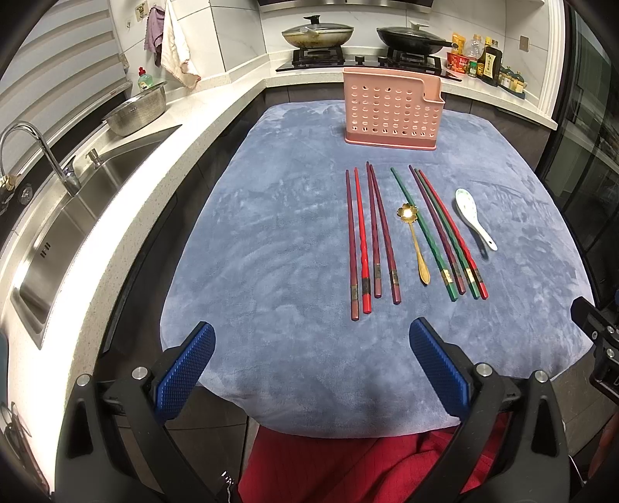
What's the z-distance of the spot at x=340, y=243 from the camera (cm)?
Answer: About 29.2 cm.
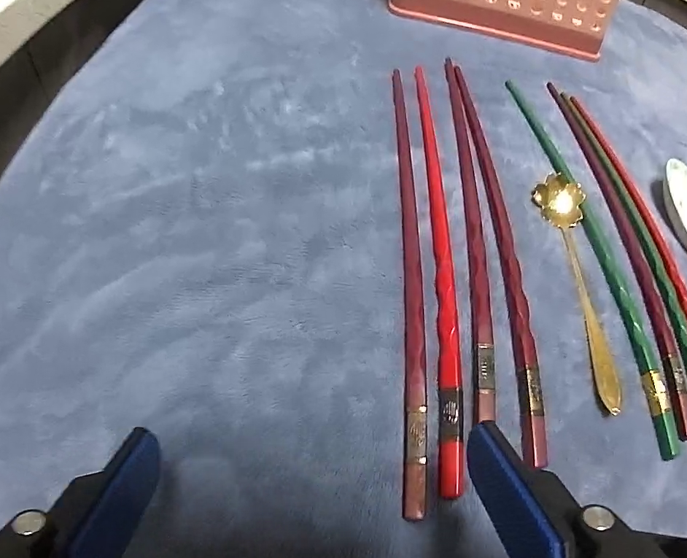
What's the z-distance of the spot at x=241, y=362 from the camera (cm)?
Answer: About 16.0 cm.
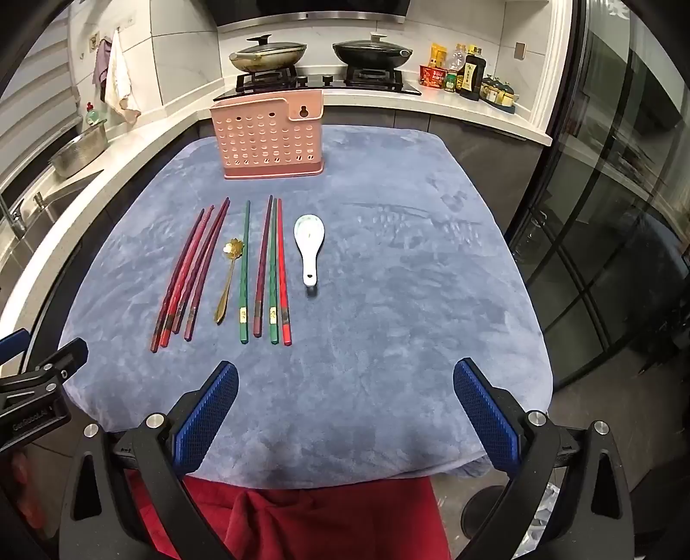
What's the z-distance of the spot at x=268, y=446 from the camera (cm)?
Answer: About 19.2 cm.
